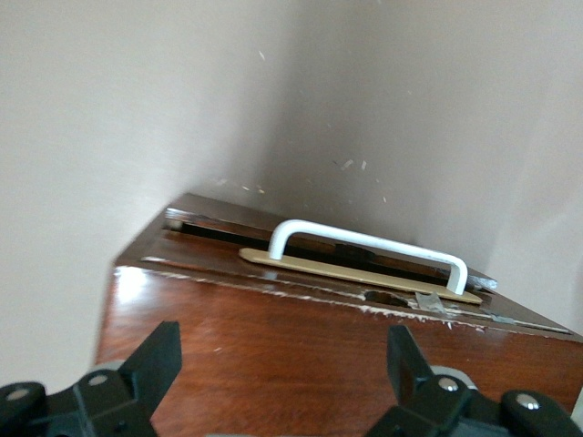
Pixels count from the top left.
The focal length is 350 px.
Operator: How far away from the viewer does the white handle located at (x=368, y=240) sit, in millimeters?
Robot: About 267 millimeters.
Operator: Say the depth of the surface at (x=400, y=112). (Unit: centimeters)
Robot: About 41.6 centimeters.
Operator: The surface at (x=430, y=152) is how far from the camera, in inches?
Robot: About 17.0 inches.
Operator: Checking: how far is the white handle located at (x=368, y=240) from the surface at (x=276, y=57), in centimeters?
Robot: About 23.3 centimeters.
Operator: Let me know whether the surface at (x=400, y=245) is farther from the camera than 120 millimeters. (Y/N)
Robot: Y.
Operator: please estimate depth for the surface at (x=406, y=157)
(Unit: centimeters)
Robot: About 42.8 centimeters.
